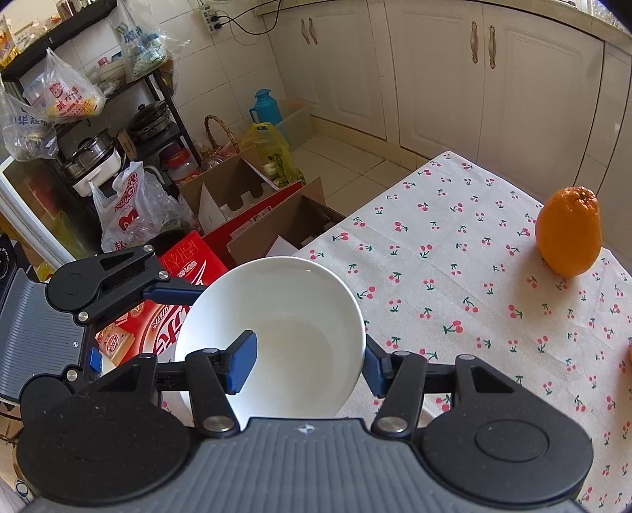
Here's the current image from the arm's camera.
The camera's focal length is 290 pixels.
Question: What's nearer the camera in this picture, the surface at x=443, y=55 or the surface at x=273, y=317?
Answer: The surface at x=273, y=317.

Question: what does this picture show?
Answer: a black robotic gripper with blue tips is holding a white bowl beside a table with a cherry-print cover in a kitchen.

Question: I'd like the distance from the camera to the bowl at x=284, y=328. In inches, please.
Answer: 6.7 in.

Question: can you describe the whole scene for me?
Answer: it's a kitchen seen from behind a black gripper that has a white bowl between its blue tips. an orange fruit sits on a table covered in a white cherry print, with pale cabinets behind it. on the left there's a cluttered area with open cardboard boxes, plastic bags and a dark shelf holding pots.

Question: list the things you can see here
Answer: there's a white bowl, a black gripper, an orange fruit, a cherry-print table cover, cardboard boxes, plastic bags, pots on a shelf, a blue jug and white cabinets.

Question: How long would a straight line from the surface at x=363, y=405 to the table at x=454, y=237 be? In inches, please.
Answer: 7.7 in.

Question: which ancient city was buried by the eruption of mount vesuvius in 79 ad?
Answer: pompeii

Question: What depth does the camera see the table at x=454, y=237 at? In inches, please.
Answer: 11.3 in.

